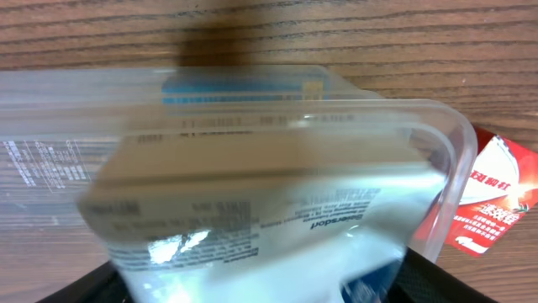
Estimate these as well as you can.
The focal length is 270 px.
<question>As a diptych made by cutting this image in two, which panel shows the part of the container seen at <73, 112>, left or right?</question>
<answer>left</answer>
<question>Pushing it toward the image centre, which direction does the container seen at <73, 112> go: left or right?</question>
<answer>right</answer>
